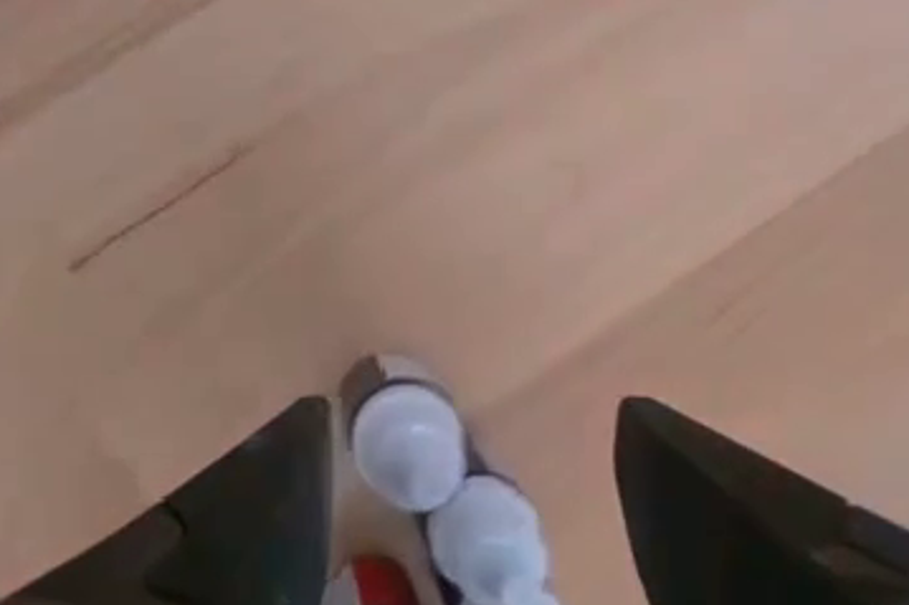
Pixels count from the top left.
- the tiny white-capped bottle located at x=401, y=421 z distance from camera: 13.3 cm.
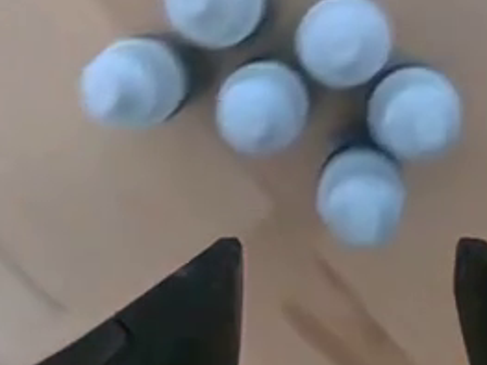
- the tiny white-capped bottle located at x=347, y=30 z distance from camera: 10.5 cm.
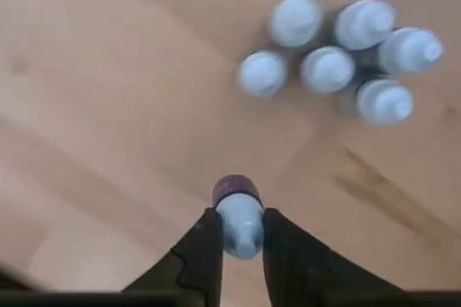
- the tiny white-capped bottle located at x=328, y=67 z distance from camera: 11.8 cm.
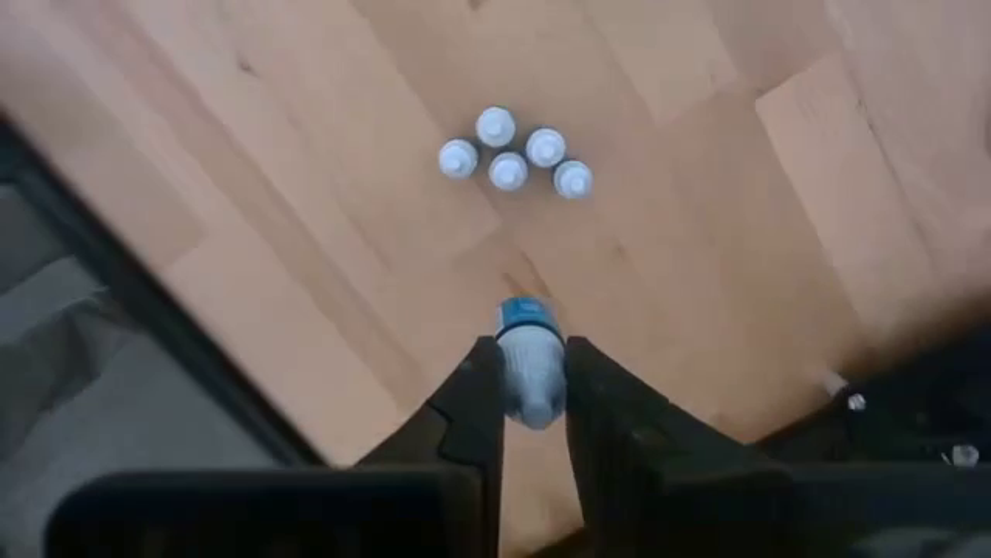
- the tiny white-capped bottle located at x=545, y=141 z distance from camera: 22.3 cm.
